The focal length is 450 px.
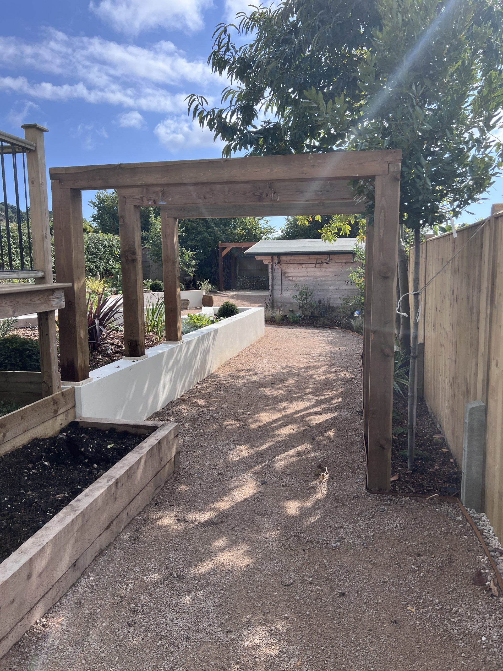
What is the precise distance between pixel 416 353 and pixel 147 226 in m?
27.2

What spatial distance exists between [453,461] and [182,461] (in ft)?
7.39

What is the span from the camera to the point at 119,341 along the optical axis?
6.12 metres

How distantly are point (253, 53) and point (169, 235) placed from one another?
8.52ft

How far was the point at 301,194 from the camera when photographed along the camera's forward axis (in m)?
4.60

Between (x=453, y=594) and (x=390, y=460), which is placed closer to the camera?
(x=453, y=594)

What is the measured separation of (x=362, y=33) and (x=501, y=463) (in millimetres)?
4851

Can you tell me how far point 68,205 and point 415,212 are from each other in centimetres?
279

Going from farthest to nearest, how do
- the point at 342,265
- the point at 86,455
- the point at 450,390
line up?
the point at 342,265
the point at 450,390
the point at 86,455

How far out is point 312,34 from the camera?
5.05 m

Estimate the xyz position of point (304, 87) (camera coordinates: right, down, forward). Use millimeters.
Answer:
(617, -2914, 5254)

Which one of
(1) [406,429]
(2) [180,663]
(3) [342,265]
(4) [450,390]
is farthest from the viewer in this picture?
(3) [342,265]

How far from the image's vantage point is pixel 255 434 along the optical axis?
15.0ft

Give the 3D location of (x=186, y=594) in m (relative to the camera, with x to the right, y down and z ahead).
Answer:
(-0.32, 1.27, 2.19)

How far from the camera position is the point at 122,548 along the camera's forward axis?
255 cm

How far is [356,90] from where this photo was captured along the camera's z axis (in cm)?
519

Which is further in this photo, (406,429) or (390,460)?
(406,429)

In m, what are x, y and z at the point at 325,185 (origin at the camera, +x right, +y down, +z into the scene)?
(0.77, -1.55, 4.62)

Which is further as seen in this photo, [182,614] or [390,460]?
[390,460]

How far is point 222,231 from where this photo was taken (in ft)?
83.0

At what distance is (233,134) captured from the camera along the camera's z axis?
593cm

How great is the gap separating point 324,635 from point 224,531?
0.99 meters

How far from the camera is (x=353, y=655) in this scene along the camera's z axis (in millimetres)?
1815
